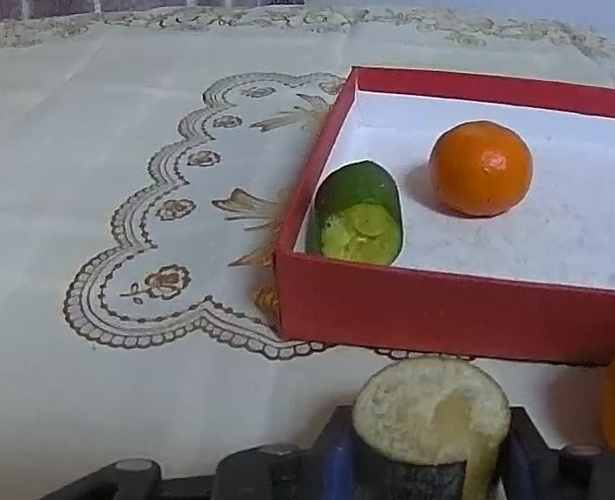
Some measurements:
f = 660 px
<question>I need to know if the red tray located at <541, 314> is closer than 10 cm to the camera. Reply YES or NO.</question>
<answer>NO</answer>
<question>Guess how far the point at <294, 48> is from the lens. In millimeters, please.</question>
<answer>Depth: 496 mm.</answer>
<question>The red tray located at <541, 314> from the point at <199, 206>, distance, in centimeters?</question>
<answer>Around 16.4 cm, point to point.</answer>
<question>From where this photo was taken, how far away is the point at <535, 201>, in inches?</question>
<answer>About 11.3 in.</answer>
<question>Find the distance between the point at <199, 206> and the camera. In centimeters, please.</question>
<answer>29.3 cm.</answer>
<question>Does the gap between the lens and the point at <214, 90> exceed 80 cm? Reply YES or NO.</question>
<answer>NO</answer>
